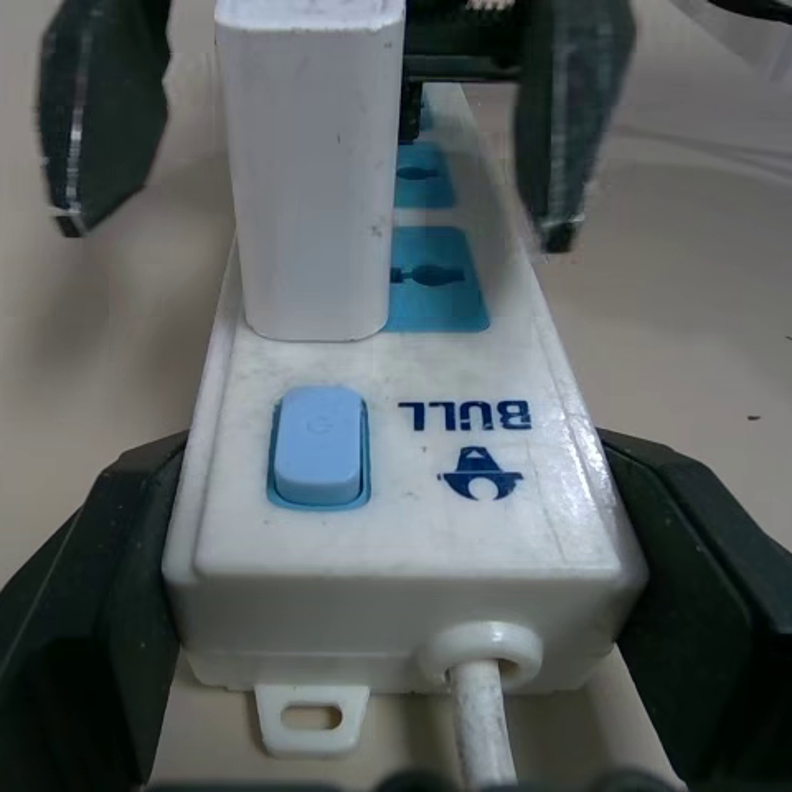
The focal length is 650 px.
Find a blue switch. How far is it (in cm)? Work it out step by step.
Position in the image: (317, 471)
Endpoints: (273, 447), (367, 447)
Size in pixels = 367 - 273 = 94 px
Actual size ≈ 1.2 cm
Distance = focal length × actual size / size in pixels = 650 × 1.2 / 94 = 8.3 cm
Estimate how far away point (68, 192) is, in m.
0.08
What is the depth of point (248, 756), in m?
0.09
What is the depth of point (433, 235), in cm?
12.4
